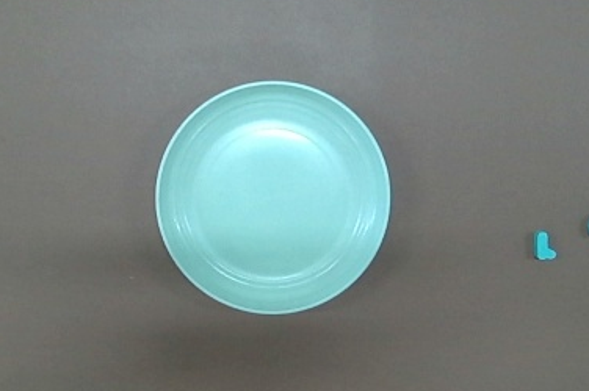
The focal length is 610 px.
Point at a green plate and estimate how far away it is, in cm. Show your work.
Pixel: (273, 196)
Endpoints: (155, 198), (390, 198)
Apparent size = 390 - 155 = 235 px
Physical size: about 19.8 cm
Depth = focal length * physical size / apparent size = 610 * 19.8 / 235 = 51.4 cm
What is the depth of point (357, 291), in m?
0.549
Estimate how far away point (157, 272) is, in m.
0.549
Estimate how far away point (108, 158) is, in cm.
53.3
